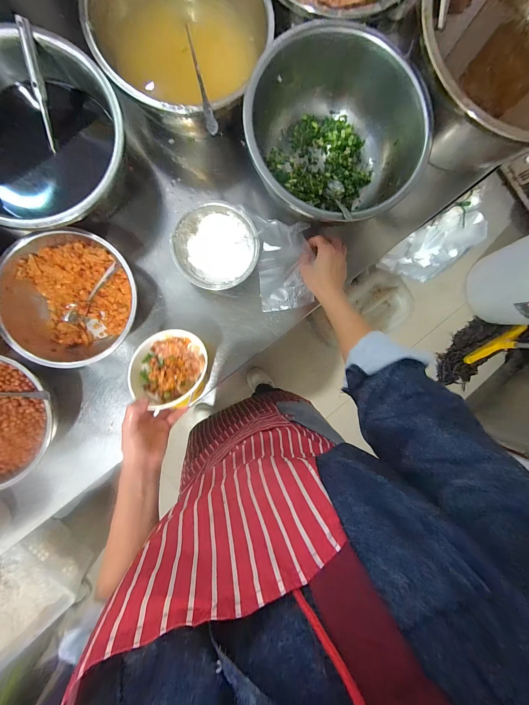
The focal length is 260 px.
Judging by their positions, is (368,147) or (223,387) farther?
(223,387)

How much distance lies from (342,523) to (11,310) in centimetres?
55.5

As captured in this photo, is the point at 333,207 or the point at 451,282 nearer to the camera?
the point at 333,207

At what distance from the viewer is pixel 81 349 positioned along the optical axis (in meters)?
0.473

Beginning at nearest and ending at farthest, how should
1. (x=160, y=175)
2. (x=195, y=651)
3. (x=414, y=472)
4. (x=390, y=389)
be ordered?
(x=195, y=651), (x=414, y=472), (x=390, y=389), (x=160, y=175)

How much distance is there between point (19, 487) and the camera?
482mm

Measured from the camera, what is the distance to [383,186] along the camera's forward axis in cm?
49.1

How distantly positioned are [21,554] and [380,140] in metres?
1.407

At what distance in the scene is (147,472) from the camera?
0.372 metres

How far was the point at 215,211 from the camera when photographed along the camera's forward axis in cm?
45.8

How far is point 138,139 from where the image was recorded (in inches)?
21.49

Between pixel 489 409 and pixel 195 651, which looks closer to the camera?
pixel 195 651

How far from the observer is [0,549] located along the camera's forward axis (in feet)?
1.546

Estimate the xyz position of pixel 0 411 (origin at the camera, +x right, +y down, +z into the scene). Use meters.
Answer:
(-0.436, 0.097, 0.432)

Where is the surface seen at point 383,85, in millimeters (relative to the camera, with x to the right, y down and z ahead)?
(194, -435, 426)

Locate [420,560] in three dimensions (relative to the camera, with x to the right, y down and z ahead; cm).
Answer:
(8.9, 11.9, 15.0)

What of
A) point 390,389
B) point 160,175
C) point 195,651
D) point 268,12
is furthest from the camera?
point 160,175

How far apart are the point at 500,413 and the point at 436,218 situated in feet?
3.342

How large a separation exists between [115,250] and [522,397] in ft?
5.016

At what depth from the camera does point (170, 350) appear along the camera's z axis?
1.363 ft

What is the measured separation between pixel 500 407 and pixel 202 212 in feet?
4.889

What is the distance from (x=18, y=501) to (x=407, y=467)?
656mm

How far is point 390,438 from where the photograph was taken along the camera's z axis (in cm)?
26.7
